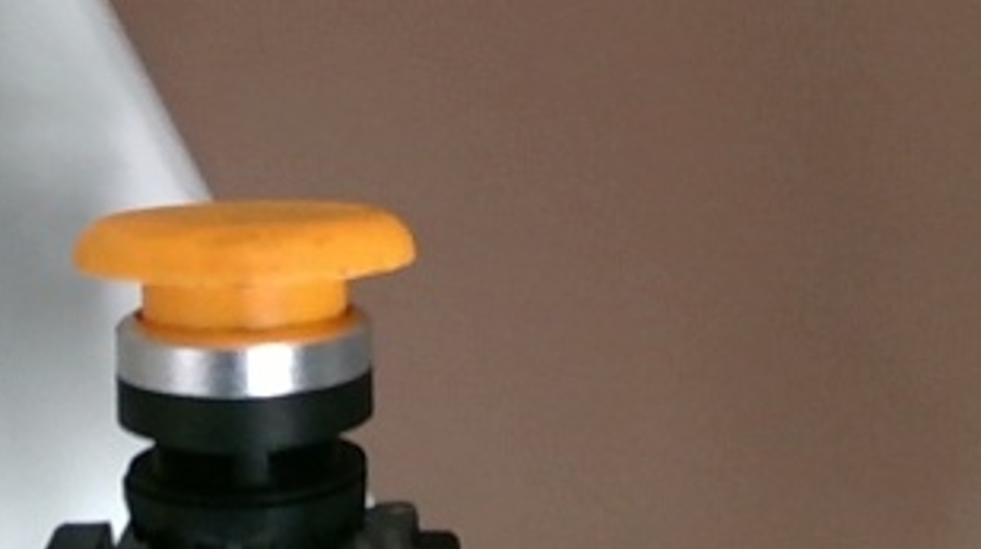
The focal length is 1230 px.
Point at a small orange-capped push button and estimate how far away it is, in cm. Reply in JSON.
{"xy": [226, 264], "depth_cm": 12.7}
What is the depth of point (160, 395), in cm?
12.9
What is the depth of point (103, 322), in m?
0.264
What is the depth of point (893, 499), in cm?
52.7
